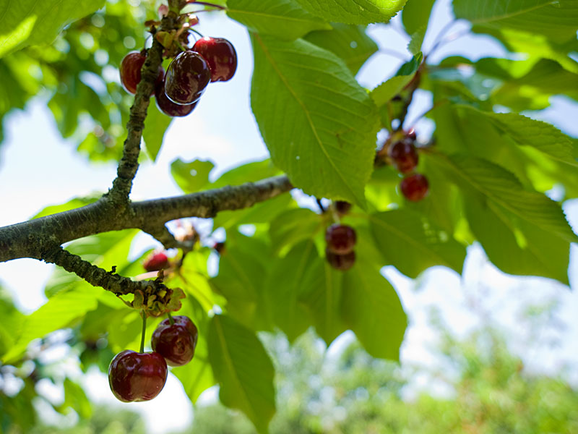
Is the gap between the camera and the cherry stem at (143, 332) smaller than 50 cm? yes
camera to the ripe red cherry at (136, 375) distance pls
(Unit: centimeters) Its depth is about 23.2 cm.
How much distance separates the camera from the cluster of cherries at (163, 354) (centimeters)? Approximately 24.9 cm.
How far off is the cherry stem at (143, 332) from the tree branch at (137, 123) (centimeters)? Around 8.0 cm, point to point.
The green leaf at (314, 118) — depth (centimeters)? 28.1 cm, roughly.
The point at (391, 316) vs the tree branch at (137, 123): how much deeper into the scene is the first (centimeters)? About 12.3 cm further away.
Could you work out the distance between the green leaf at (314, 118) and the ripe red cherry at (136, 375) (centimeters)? Just about 13.0 cm.
